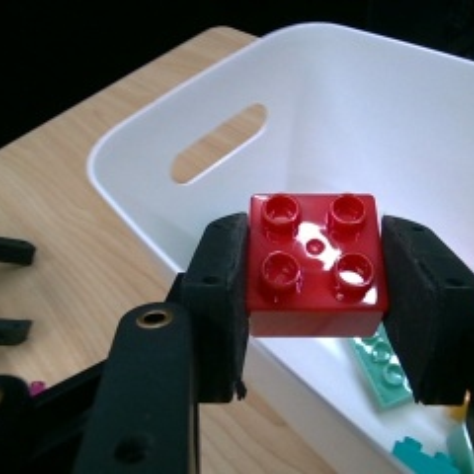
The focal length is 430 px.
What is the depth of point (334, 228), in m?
0.102
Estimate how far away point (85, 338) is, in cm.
32.4
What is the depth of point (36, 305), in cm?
35.3
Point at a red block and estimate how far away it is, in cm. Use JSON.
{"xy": [316, 291], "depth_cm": 9.6}
